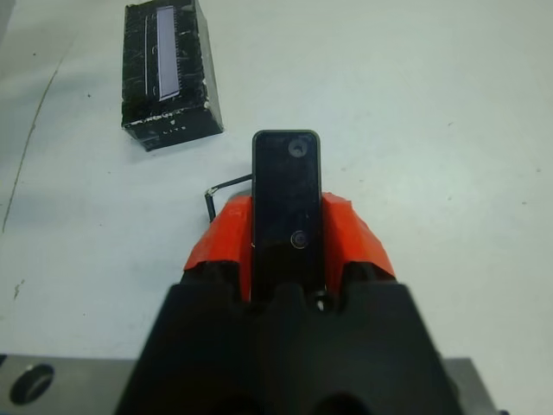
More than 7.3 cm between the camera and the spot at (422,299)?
yep
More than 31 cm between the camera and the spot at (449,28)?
nope
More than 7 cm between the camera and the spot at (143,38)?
yep
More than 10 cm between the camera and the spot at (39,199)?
yep
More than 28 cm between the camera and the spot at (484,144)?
nope
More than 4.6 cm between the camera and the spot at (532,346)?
yep
